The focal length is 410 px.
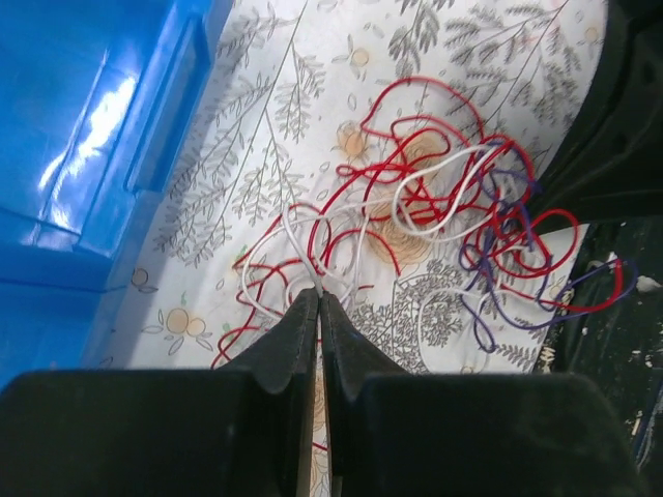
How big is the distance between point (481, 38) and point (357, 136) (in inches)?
3.80

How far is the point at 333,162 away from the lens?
0.222 metres

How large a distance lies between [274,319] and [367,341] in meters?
0.125

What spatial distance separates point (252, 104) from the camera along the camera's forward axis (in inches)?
8.48

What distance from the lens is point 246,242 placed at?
0.703 ft

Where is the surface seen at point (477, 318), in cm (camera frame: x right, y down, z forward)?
(8.8, 3.8, 23.3)

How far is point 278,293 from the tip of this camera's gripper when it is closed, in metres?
0.071

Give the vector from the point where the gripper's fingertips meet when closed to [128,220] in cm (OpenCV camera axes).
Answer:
(-7.3, -3.0, 0.5)

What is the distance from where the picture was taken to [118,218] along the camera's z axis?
0.153 m

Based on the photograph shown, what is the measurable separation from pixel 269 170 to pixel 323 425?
14.0 cm

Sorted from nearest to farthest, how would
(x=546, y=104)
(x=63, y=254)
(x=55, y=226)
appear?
(x=63, y=254) → (x=55, y=226) → (x=546, y=104)

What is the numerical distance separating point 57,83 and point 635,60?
0.816 feet

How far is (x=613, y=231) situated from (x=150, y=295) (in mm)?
279

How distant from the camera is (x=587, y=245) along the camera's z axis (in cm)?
25.5

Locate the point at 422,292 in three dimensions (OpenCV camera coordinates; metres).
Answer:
(0.055, 0.023, 0.228)

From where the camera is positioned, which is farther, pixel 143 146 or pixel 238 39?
pixel 238 39

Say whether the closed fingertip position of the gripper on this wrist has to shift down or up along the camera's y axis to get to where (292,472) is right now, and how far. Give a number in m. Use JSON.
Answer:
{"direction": "down", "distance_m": 0.019}

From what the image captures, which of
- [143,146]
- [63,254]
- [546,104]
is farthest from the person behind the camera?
[546,104]

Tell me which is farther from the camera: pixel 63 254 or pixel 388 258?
pixel 388 258

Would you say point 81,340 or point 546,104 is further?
point 546,104

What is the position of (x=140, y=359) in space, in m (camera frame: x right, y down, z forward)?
(-0.093, 0.055, 0.205)

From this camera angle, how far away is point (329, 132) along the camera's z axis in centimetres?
22.2

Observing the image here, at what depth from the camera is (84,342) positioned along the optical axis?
150 millimetres

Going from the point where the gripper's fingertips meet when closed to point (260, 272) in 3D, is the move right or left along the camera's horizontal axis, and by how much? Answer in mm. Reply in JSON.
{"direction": "left", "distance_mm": 32}

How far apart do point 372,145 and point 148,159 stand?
0.118 metres

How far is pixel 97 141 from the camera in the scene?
0.666ft

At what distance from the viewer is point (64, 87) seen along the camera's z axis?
20.1 cm
